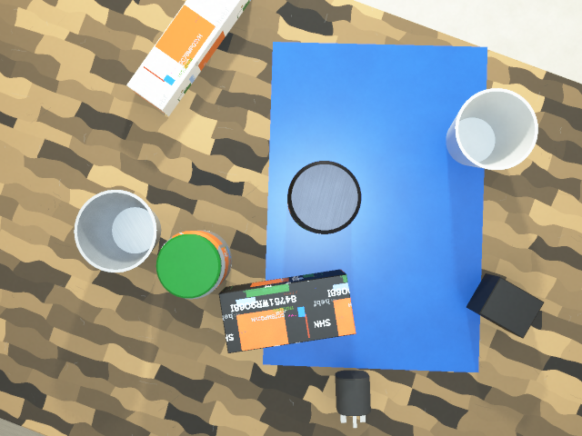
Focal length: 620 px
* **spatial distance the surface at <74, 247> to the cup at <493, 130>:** 510 mm
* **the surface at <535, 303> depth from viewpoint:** 675 mm
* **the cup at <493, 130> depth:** 724 mm
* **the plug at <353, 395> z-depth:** 681 mm
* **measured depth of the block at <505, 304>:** 675 mm
